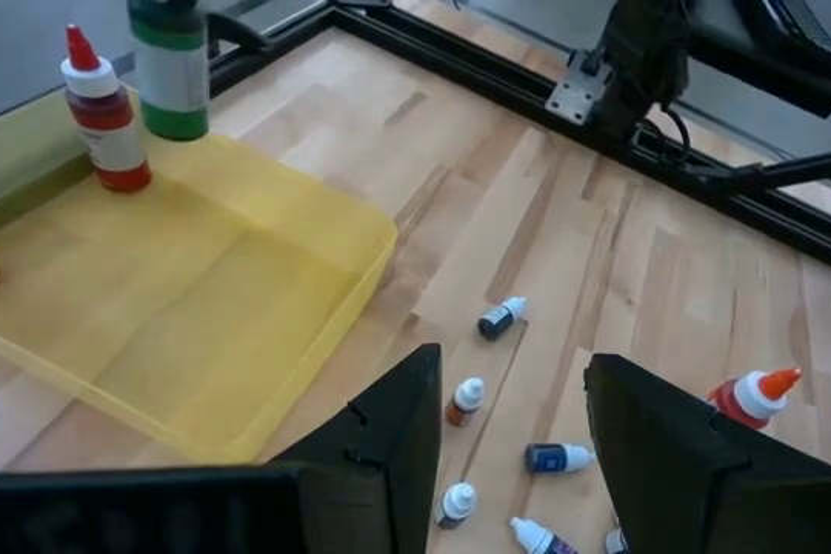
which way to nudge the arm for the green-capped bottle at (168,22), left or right left
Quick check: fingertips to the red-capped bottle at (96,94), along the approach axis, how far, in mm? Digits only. 245
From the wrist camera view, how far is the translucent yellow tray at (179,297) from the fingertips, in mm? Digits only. 317
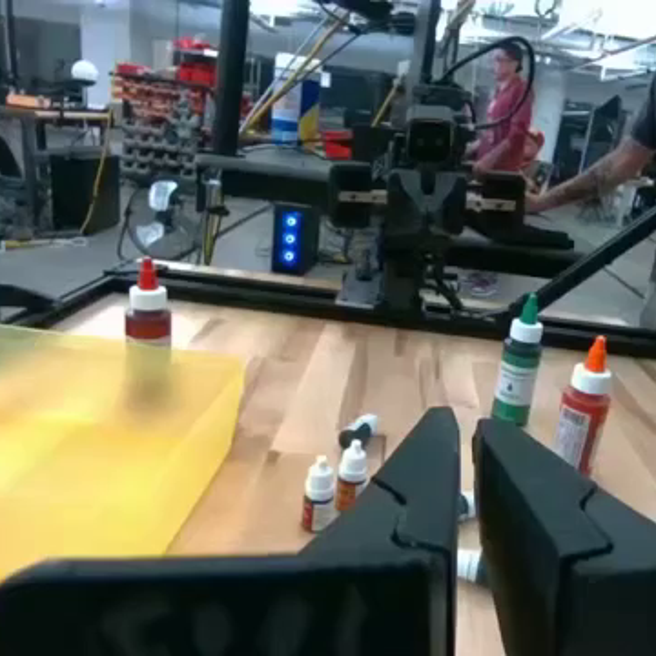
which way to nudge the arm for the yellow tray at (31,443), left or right left
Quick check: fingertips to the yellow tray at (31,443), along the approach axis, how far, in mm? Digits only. 205
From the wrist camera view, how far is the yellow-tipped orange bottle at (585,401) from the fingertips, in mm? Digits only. 302
